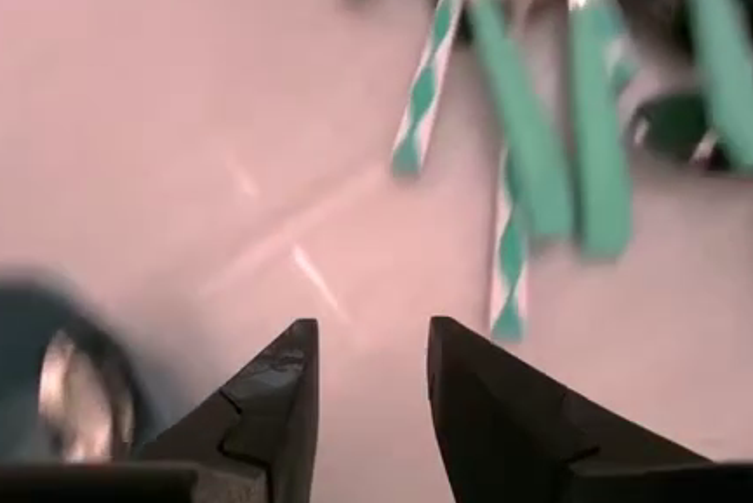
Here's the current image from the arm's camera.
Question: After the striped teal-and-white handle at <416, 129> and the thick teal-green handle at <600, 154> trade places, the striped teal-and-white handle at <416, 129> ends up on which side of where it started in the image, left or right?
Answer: Right

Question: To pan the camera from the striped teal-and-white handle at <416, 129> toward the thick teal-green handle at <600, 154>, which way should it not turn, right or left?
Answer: Left

